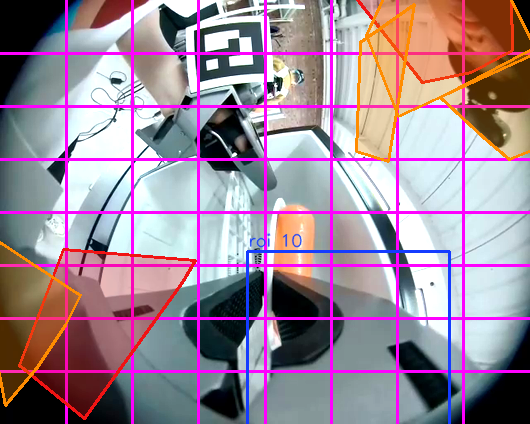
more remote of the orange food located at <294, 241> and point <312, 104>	point <312, 104>
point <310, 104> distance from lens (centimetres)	201.0
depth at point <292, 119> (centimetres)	232.7
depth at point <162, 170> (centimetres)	23.2
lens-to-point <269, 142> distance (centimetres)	21.4
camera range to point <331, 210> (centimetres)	17.6
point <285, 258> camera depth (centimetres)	11.8
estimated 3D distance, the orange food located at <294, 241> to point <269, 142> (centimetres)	18.2
